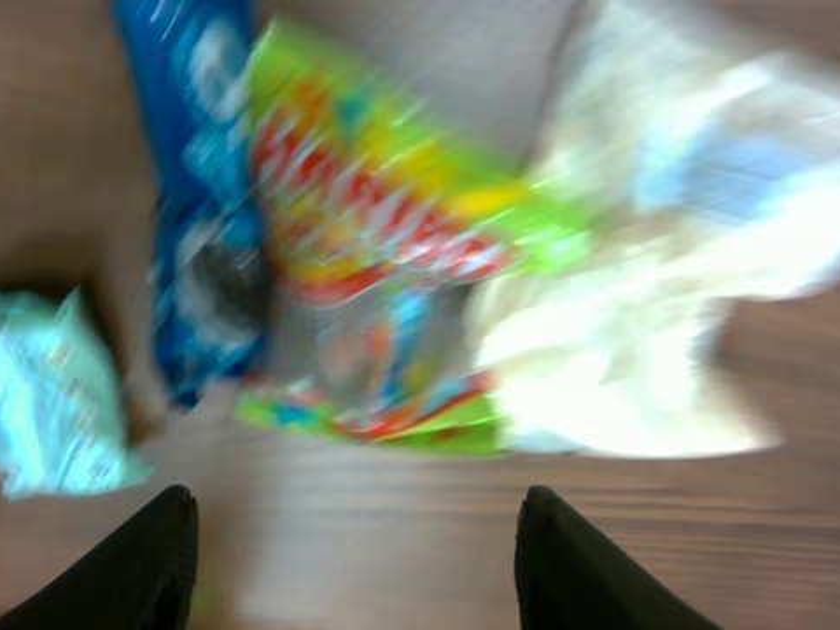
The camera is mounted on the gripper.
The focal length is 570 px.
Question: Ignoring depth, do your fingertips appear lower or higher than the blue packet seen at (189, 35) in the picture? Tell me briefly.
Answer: In the picture, the fingertips appear lower than the blue packet seen at (189, 35).

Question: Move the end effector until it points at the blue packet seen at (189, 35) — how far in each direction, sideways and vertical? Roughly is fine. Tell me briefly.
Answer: Translate 55 millimeters left and 74 millimeters up.

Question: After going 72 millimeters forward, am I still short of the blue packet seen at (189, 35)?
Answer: yes

